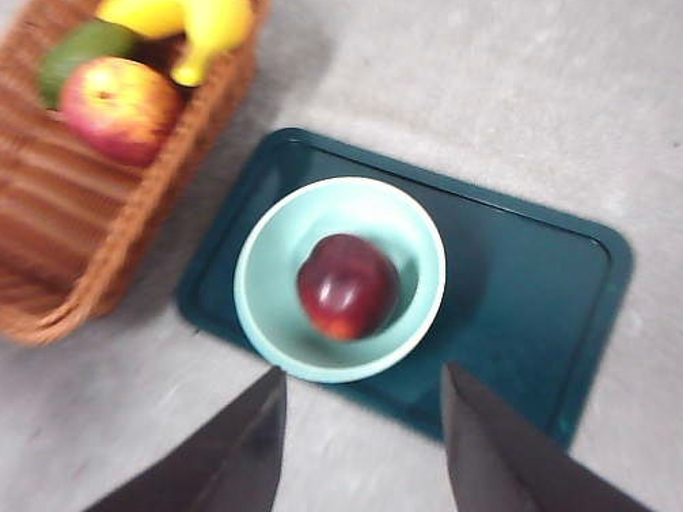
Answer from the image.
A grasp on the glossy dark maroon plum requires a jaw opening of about 5.6 centimetres.
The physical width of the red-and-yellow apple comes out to 7.5 centimetres.
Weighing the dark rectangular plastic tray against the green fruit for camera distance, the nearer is the dark rectangular plastic tray.
